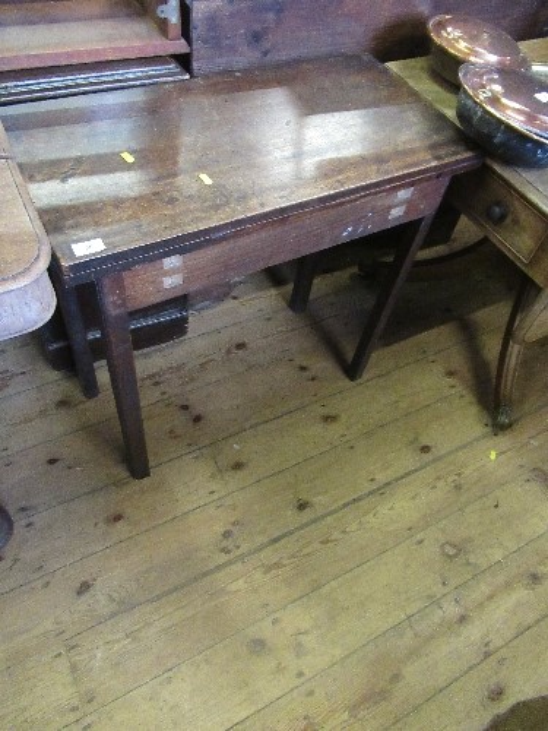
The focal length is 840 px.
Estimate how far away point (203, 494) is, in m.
2.318
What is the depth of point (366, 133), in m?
1.929
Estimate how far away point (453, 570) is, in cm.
226.9
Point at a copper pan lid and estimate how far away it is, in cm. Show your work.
Location: (475, 41)
Endpoints: (428, 24), (528, 62)
Size in the image = √((528 - 428)² + (62 - 24)²) = 107 px
Real size ≈ 28.0 cm
Depth = focal length × real size / size in the image = 840 × 28.0 / 107 = 219.8 cm
